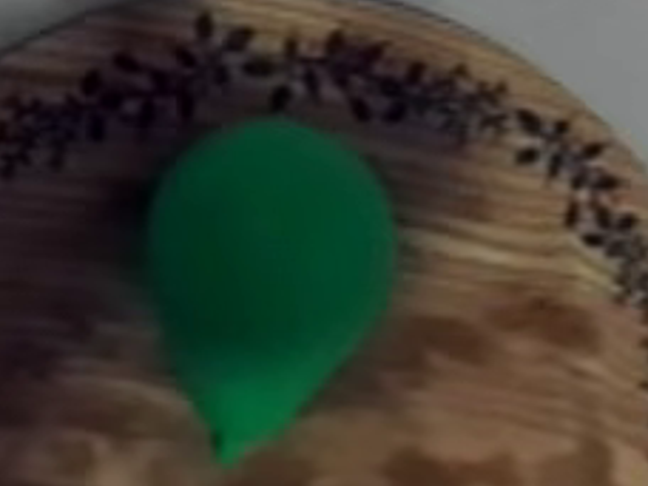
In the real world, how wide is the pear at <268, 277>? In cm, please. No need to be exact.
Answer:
About 6 centimeters, judging by the image.
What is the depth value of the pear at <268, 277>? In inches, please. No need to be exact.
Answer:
The pear at <268, 277> sits about 10 inches away.
